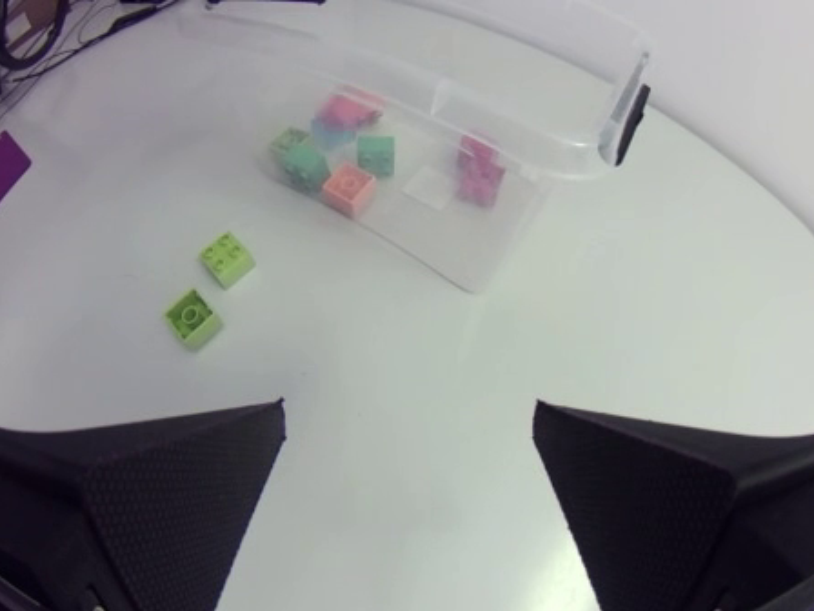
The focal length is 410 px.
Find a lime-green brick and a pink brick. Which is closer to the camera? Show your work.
Lime-green brick: at (195, 320), depth: about 26.6 cm
Pink brick: at (347, 191), depth: about 32.1 cm
Comparison: 26.6 < 32.1
Answer: lime-green brick
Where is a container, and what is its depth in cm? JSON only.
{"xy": [496, 82], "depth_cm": 43.8}
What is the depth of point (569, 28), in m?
0.234
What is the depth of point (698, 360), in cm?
29.3
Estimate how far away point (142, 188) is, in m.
0.342
